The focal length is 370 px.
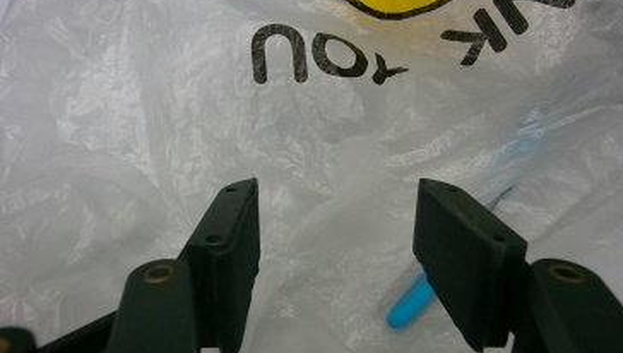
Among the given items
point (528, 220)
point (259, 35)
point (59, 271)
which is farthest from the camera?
point (259, 35)

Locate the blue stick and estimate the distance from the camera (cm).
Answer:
(411, 307), 15.0 cm

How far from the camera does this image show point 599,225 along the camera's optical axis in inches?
7.02

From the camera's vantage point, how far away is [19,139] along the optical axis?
0.581 ft

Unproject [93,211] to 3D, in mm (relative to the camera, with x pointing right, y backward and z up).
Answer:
(-96, -162, -16)

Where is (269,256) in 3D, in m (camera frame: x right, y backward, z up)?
(-0.018, -0.158, -0.034)

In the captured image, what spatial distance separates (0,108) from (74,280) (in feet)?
0.338

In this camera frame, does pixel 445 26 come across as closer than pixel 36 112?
No

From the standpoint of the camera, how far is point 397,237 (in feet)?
0.546

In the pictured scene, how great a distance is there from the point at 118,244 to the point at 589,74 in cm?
26.3

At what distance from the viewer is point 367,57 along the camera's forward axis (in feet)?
0.691

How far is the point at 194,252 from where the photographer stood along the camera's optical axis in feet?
0.233

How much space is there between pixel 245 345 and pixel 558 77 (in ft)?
0.711

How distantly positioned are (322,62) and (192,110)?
2.96 inches

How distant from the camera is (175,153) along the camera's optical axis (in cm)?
17.6

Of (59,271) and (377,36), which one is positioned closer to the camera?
(59,271)

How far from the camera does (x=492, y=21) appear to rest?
0.226m

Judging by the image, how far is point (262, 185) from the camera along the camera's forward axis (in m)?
0.172
